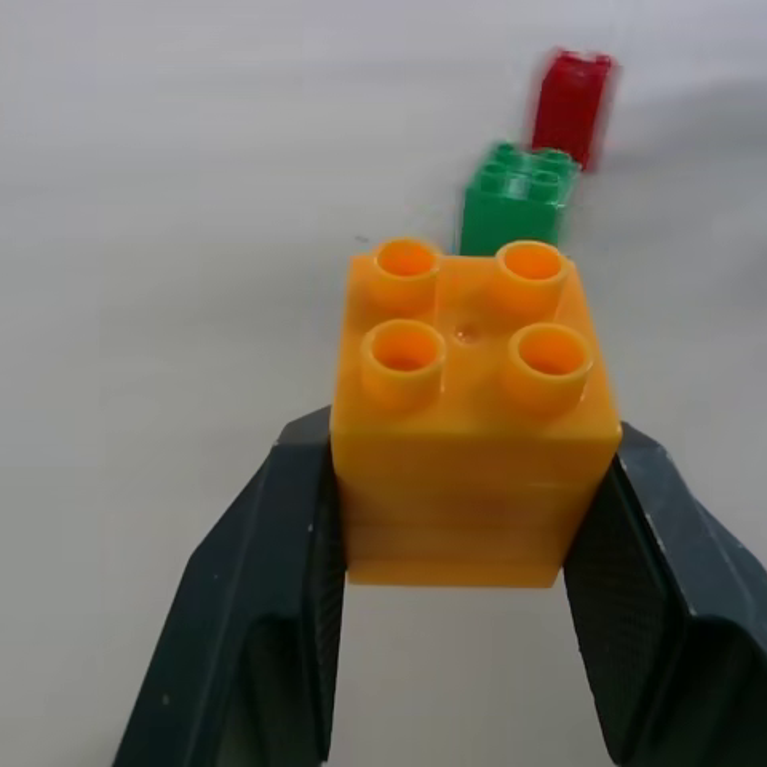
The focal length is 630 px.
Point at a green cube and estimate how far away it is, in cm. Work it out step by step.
Pixel: (516, 195)
Edge pixels: (465, 196), (564, 210)
Size in pixels = √((564 - 465)² + (210 - 196)²) = 100 px
True size ≈ 3.5 cm
Depth = focal length · true size / size in pixels = 630 · 3.5 / 100 = 22.1 cm
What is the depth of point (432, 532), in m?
0.081
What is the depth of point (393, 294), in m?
0.080
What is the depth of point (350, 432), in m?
0.070
